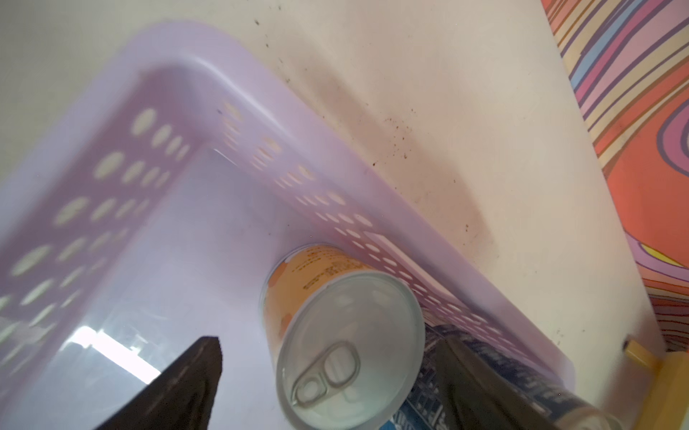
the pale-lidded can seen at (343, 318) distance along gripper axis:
11 mm
